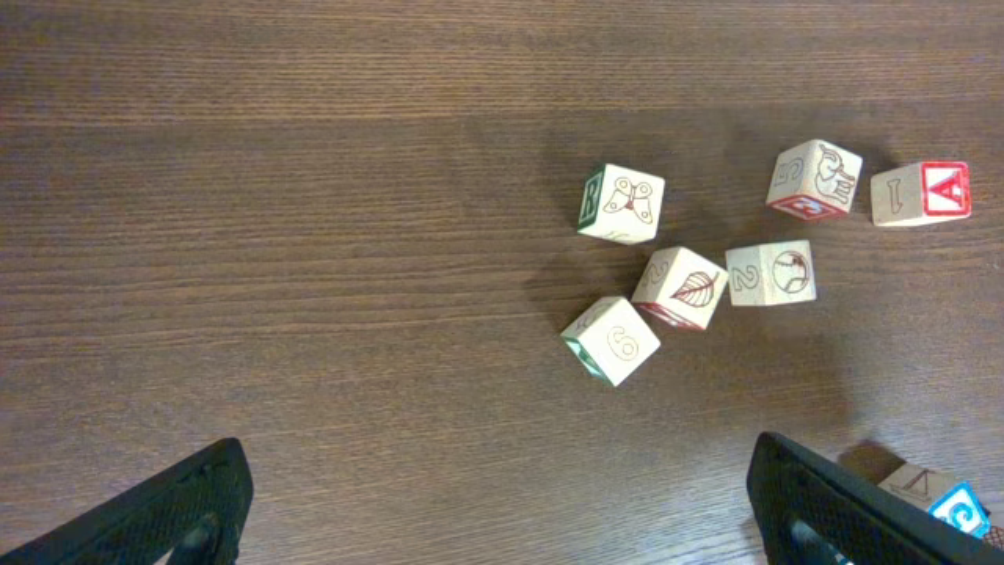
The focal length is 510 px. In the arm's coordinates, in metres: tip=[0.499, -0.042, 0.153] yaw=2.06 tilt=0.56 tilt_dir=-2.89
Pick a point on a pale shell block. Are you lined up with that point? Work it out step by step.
Pale shell block: pixel (681, 284)
Going straight down, the gripper lands at: (452, 378)
Error right in the picture ≈ 0.105 m
Error up in the picture ≈ 0.047 m
Picture right, in the arm's axes = (cos(yaw), sin(yaw)) = (cos(2.06), sin(2.06)) = (-0.470, 0.883)
Picture up, in the arm's axes = (-sin(yaw), cos(yaw)) = (-0.883, -0.470)
Move = error right × picture right + error up × picture up = 0.105 × (-0.470, 0.883) + 0.047 × (-0.883, -0.470) = (-0.091, 0.071) m
New position = tip + move = (0.499, -0.042) + (-0.091, 0.071) = (0.408, 0.029) m
Distance to move = √((-0.091)² + 0.071²) = 0.115 m
Lined up (within 0.02 m)? 0.115 ≥ 0.02, so no
